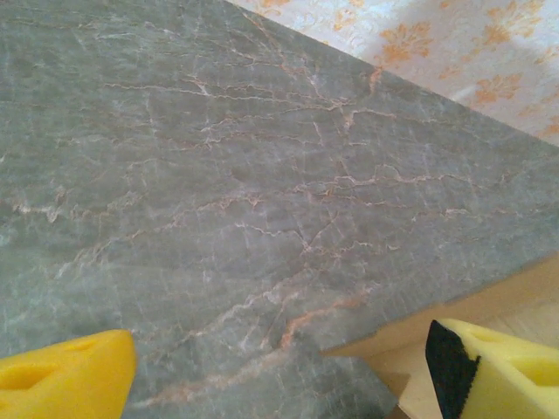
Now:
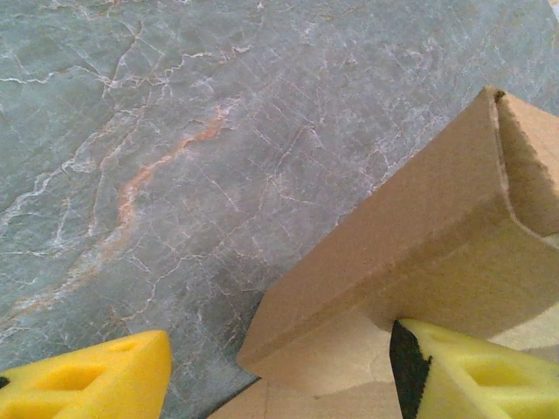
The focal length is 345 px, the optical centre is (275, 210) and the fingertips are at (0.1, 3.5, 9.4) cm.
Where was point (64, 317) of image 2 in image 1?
[227, 398]
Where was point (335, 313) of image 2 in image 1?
out of view
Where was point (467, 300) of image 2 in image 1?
out of view
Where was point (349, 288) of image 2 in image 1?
out of view
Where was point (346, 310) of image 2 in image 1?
out of view
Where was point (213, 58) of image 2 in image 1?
[372, 249]
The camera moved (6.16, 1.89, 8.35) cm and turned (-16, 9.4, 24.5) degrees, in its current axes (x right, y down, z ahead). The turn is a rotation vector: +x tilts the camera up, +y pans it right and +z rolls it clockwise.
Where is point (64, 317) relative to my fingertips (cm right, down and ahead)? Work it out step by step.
In image 1: (227, 398)
Lens distortion: small
Corrected for the turn = (227, 398) rotated by (16, -9.4, -24.5) degrees = (234, 305)
Shift in x = 234 - 64 = 170 px
Pixels from centre = 234 - 275 = -41 px
Depth = (focal length * move right - pixels from centre * move ahead) / shift = (345 * 6.16 - (-41) * 8.35) / 170 = (2125.2 - (-342.35)) / 170 = 2467.55 / 170 = 14.5 cm
Right of the camera: about -9.0 cm
Down from the camera: about 4.6 cm
Offset = (right, down, depth) - fingertips = (-9.0, 4.6, 14.5) - (0.1, 3.5, 9.4) = (-9.1, 1.1, 5.1) cm
Between the fingers? no
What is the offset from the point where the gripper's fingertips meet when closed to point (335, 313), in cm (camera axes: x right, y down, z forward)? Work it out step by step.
In image 1: out of view, so can't triangulate
Depth: about 9.8 cm
Right of the camera = (x - centre x) * depth / focal length = (335 - 275) * 9.8 / 345 = 1.7 cm
Down from the camera = (y - centre y) * depth / focal length = (313 - 210) * 9.8 / 345 = 2.9 cm
Offset = (right, down, depth) - fingertips = (1.7, 2.9, 9.8) - (0.1, 3.5, 9.4) = (1.6, -0.6, 0.4) cm
Between the fingers? maybe
